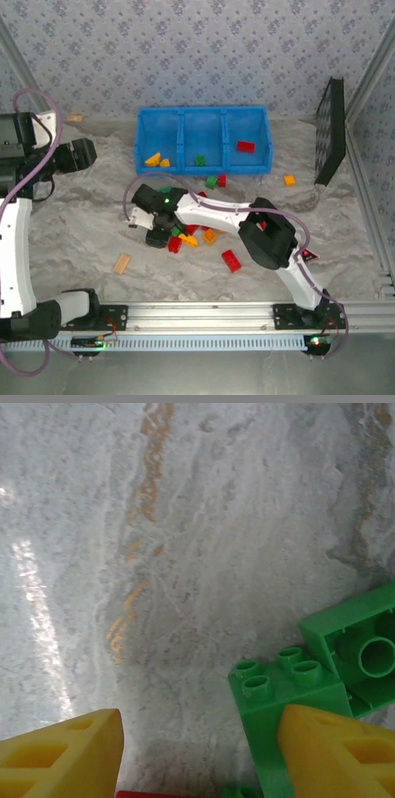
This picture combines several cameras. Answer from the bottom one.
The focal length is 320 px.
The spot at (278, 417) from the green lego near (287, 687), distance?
Around 9.2 cm.
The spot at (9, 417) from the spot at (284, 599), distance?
Around 11.5 cm.
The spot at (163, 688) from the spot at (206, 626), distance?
Around 2.9 cm.
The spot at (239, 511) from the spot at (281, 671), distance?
Around 5.8 cm.
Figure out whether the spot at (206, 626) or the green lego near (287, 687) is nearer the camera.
The green lego near (287, 687) is nearer.
